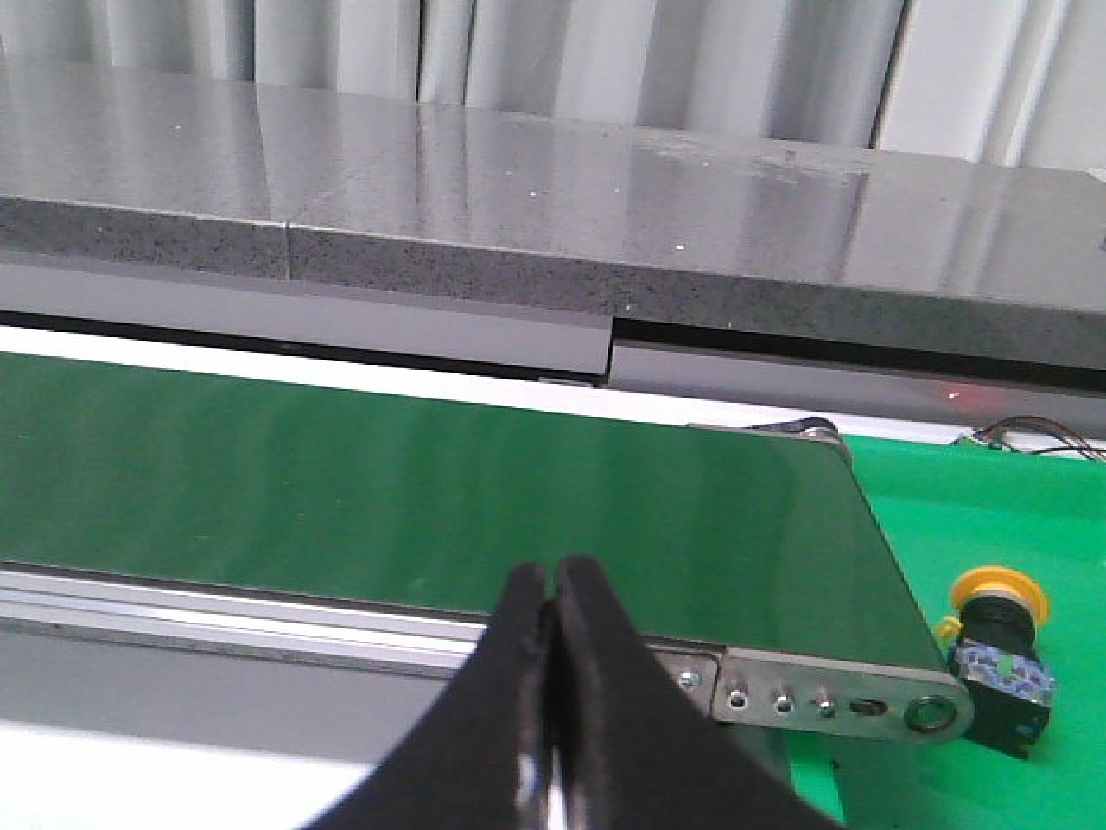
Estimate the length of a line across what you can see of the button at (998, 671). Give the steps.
Actual span: about 8.3 cm
Opposite edges: (989, 565), (1005, 753)
Span in the image = sqrt((1005 - 989)^2 + (753 - 565)^2) = 189 px
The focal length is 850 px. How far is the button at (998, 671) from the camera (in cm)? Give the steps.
Depth = focal length * actual span / span in the image = 850 * 8.3 / 189 = 37.3 cm
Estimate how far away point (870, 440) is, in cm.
49.9
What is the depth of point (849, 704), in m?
0.274
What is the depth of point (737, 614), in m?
0.292
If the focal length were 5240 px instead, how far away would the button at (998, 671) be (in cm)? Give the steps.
Depth = focal length * actual span / span in the image = 5240 * 8.3 / 189 = 230.1 cm
